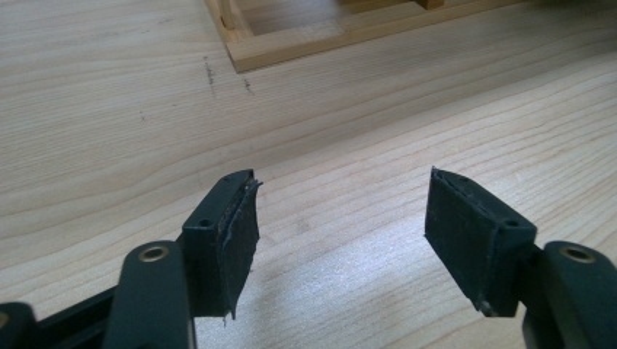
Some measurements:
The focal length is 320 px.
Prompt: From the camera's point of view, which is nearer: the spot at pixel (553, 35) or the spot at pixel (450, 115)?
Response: The spot at pixel (450, 115).

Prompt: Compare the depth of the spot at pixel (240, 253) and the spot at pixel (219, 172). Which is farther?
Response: The spot at pixel (219, 172).

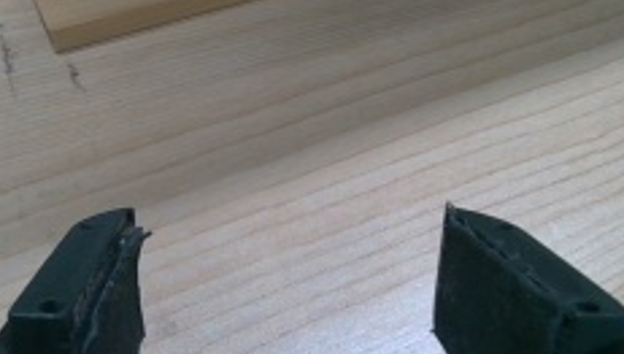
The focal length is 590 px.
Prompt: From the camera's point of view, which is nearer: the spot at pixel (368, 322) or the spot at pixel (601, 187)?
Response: The spot at pixel (368, 322).

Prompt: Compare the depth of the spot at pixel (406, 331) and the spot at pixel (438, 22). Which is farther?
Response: The spot at pixel (438, 22).

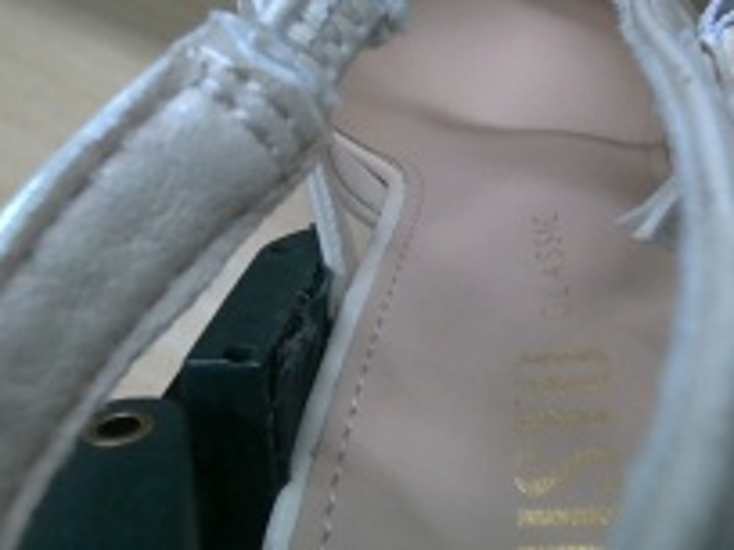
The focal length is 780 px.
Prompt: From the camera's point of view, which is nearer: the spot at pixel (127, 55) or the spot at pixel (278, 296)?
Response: The spot at pixel (278, 296).

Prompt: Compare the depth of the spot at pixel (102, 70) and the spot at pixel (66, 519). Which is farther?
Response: The spot at pixel (102, 70).

